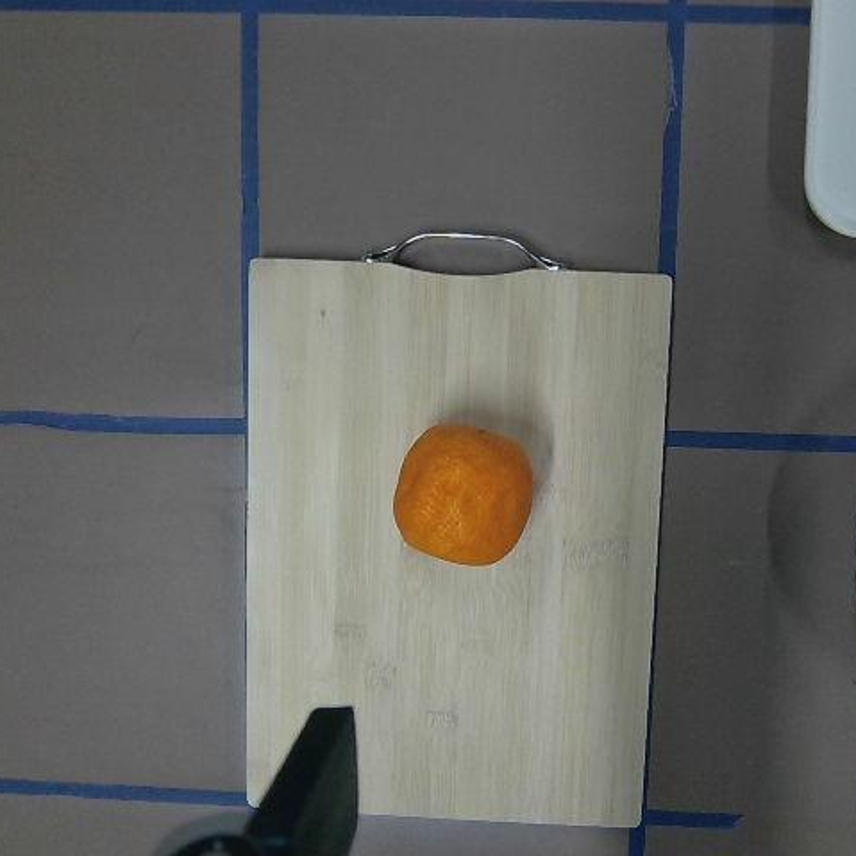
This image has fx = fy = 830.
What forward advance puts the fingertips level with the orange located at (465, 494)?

approximately 255 mm

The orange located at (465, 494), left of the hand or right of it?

left

